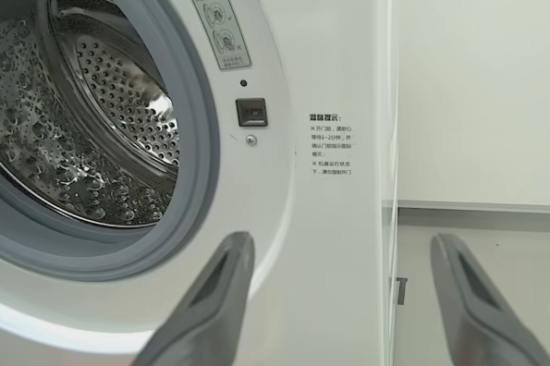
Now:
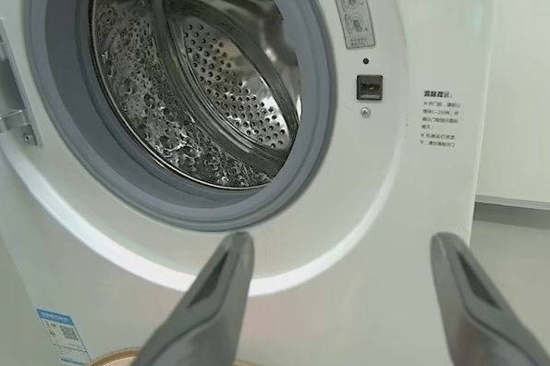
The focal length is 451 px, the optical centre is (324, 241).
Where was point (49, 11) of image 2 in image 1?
out of view
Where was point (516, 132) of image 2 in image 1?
[443, 135]
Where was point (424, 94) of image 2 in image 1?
[310, 118]
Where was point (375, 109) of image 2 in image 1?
[262, 136]
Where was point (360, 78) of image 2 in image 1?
[239, 102]
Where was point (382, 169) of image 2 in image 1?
[279, 202]
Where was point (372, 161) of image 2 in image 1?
[266, 193]
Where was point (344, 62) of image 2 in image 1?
[219, 85]
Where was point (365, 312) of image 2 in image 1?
[282, 357]
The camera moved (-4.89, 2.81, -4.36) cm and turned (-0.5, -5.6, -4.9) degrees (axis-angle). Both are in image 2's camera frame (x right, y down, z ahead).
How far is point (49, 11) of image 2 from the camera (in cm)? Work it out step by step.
Match in image 1: out of view, so can't triangulate
Depth ≈ 42.5 cm
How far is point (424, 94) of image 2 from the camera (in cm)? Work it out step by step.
Match in image 1: (310, 118)
Lens distortion: small
With the camera's turn undone = (310, 118) rotated by (0.5, 5.6, 4.9) degrees = (365, 115)
Parallax in x = 365 - 424 = -59 px
Pixels from centre = 365 - 324 = 41 px
Depth = (focal length * move right - pixels from centre * move ahead) / parallax = (451 * (-4.89) - 41 * (-4.36)) / (-59) = (-2205.39 - (-178.76)) / (-59) = -2026.63 / (-59) = 34.3 cm
